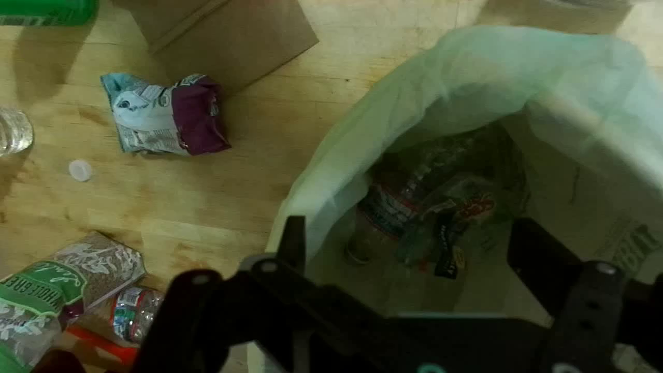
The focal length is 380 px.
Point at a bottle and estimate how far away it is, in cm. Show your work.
Location: (17, 135)
Opposite edges: (16, 110), (16, 152)
Span in the image = 152 - 110 = 42 px
True span ≈ 5.2 cm
Depth = focal length * true span / span in the image = 380 * 5.2 / 42 = 47.0 cm
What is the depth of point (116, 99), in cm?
37.4
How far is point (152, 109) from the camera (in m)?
0.358
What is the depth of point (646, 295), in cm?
11.1
